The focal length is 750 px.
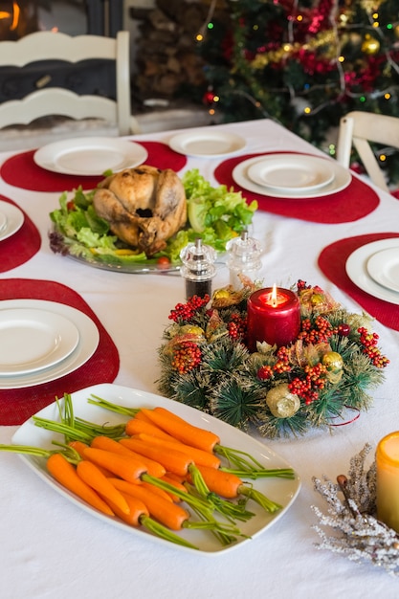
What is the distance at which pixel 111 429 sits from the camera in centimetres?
87

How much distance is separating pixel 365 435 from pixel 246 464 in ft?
0.55

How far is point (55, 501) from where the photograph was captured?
0.81m

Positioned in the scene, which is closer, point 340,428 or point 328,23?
point 340,428

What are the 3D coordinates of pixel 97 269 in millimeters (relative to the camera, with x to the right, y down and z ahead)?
(-179, -53, 1311)

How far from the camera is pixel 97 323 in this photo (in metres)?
1.15

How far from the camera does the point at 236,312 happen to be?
100cm

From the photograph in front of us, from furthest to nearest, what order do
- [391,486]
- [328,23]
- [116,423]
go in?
[328,23] → [116,423] → [391,486]

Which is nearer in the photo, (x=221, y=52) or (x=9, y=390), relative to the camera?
(x=9, y=390)

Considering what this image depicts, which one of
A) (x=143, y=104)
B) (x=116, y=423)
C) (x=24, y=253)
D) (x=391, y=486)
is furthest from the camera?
(x=143, y=104)

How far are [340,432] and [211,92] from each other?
110 inches

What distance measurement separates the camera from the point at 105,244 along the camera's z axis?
52.2 inches

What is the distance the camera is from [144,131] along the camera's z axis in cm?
365

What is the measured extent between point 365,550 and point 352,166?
8.39 ft

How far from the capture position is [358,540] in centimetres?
71

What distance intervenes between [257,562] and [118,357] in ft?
1.37

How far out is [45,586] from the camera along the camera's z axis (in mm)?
707

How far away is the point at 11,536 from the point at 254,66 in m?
2.65

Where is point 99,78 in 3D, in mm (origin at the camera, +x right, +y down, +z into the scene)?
(-440, -976, 3320)

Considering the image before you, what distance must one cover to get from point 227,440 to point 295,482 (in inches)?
4.0

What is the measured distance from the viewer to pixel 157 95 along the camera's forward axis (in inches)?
149

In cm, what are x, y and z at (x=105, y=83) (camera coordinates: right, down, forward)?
(-42, -96, 334)

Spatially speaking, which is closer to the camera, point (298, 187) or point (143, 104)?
point (298, 187)
